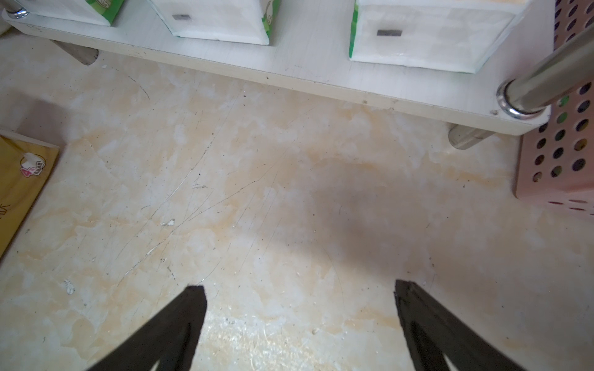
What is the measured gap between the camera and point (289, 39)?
176 mm

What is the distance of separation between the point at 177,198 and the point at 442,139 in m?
0.287

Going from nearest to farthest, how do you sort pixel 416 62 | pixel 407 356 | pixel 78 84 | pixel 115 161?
1. pixel 416 62
2. pixel 407 356
3. pixel 115 161
4. pixel 78 84

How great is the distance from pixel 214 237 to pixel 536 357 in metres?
0.295

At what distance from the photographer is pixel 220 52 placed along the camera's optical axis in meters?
0.180

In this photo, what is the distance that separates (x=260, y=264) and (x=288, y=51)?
182 millimetres

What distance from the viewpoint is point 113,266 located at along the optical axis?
21.6 centimetres

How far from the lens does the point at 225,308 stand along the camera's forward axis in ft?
0.651

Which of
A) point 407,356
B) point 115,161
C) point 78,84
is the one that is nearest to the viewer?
point 407,356

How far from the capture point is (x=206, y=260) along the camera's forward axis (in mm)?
210

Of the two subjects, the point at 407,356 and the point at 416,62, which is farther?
the point at 407,356

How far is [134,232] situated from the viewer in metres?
0.223

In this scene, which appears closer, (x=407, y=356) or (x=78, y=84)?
(x=407, y=356)

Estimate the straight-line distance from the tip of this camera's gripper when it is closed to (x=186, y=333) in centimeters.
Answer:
4.8

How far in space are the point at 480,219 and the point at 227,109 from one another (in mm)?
283

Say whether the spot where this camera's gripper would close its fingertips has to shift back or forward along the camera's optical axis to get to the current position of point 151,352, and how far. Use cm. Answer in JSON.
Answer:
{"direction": "back", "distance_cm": 3.1}

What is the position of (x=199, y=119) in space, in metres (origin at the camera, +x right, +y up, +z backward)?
(-0.118, 0.070, -0.246)

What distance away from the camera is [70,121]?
0.854 feet

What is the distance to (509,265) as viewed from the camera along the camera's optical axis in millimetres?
185

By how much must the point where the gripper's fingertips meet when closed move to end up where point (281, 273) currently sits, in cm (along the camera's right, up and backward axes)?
(-1.8, -3.1, -10.6)

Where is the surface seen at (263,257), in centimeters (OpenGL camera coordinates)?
(-3.5, -6.9, -20.6)

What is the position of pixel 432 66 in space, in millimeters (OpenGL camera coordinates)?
(97, 79, -151)

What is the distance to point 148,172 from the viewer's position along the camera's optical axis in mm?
236

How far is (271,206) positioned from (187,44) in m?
0.159

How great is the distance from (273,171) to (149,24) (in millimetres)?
173

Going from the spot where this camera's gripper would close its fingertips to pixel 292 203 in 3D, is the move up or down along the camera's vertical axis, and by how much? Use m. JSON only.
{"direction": "up", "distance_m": 0.031}

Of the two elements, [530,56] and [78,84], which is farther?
[78,84]
